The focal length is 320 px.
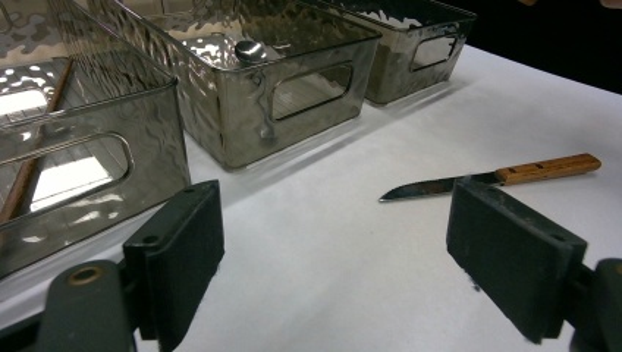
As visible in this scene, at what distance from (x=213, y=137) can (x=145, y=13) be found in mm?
250

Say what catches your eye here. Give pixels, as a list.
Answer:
- knife (490, 176)

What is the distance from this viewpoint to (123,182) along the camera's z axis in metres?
0.170

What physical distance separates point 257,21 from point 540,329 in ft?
1.339

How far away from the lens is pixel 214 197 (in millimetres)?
91

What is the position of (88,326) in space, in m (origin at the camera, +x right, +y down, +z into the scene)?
(-0.034, 0.023, 0.048)

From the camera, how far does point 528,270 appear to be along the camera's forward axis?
0.072m

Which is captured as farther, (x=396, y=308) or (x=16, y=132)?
(x=396, y=308)

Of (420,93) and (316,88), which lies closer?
(316,88)

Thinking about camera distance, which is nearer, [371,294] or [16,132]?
[16,132]

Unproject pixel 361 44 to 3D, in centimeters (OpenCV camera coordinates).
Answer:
(3.9, -10.2, 24.5)

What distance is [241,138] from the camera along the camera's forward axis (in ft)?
0.702

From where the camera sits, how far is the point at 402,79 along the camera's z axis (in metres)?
0.324

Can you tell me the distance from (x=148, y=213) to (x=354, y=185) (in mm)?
138

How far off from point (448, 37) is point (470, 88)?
87 mm

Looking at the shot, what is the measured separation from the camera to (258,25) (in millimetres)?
389

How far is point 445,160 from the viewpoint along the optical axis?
27.2 cm

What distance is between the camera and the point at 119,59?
8.36 inches
